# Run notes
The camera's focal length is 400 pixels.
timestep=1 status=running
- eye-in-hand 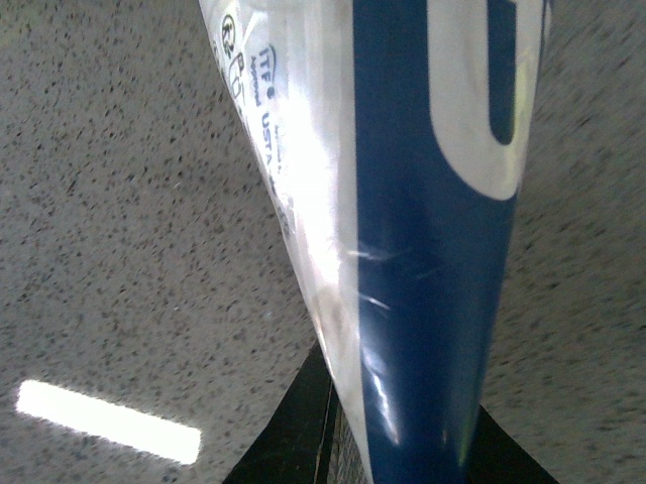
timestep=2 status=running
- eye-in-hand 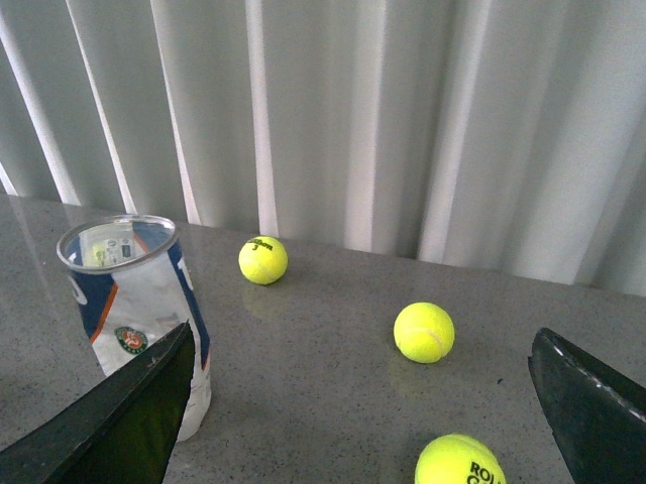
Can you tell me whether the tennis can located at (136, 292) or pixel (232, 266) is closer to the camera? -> the tennis can located at (136, 292)
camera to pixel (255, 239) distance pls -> 22.5 in
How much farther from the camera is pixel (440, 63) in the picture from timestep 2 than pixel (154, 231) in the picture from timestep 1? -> 14.5 in
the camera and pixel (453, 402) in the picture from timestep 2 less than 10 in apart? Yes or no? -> no
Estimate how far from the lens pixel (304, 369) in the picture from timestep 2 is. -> 17.7 in
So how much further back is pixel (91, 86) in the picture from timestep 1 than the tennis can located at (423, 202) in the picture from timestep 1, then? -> 5.0 in
